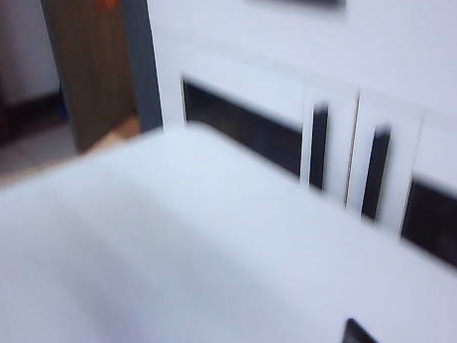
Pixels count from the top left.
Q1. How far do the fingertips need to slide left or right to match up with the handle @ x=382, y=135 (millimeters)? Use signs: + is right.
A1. +189

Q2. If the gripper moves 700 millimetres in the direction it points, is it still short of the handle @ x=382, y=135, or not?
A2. No.

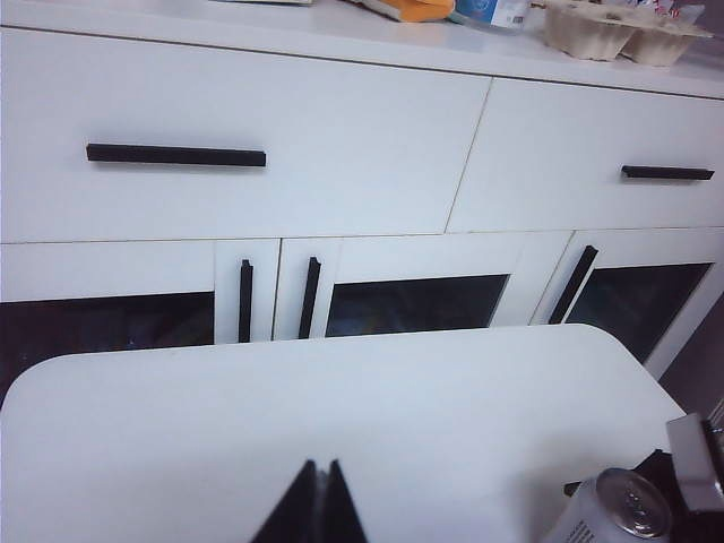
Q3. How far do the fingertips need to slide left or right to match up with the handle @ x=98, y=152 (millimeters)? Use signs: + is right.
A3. -226

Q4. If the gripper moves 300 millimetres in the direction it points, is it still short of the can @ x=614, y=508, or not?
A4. No.

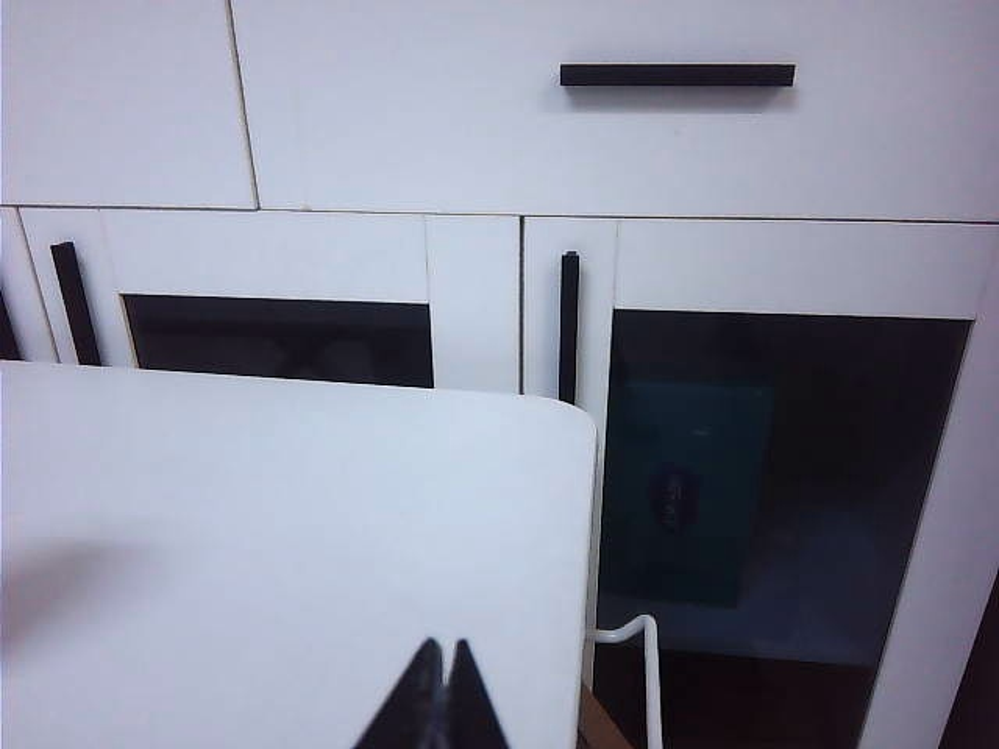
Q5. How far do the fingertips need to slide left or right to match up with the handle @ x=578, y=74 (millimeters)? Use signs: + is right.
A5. +45

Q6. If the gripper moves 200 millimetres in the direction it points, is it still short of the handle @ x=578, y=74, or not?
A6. Yes.

